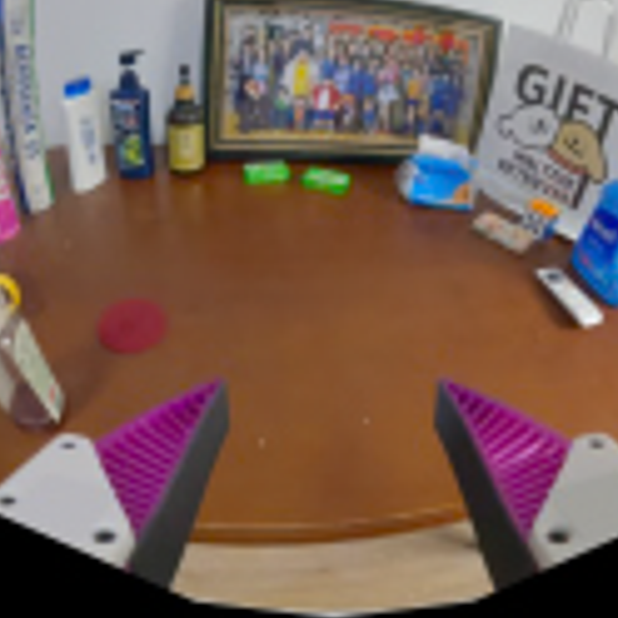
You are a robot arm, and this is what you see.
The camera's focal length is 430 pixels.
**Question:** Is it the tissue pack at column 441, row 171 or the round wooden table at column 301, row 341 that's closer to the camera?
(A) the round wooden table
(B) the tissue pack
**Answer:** (A)

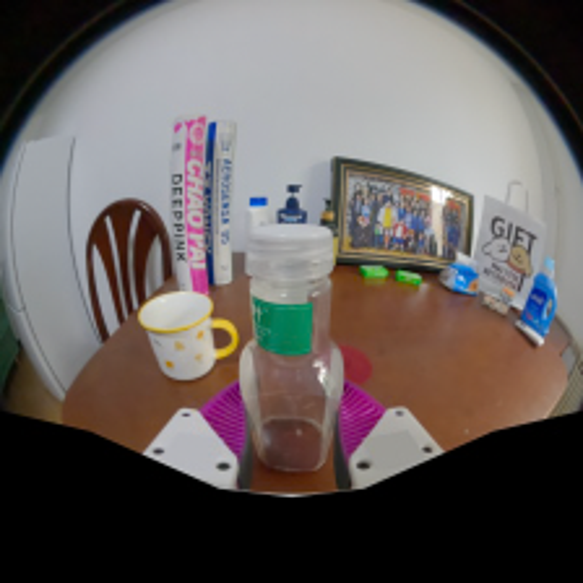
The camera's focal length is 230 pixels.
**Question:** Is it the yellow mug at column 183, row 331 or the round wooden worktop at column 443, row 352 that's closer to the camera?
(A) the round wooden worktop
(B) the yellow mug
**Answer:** (B)

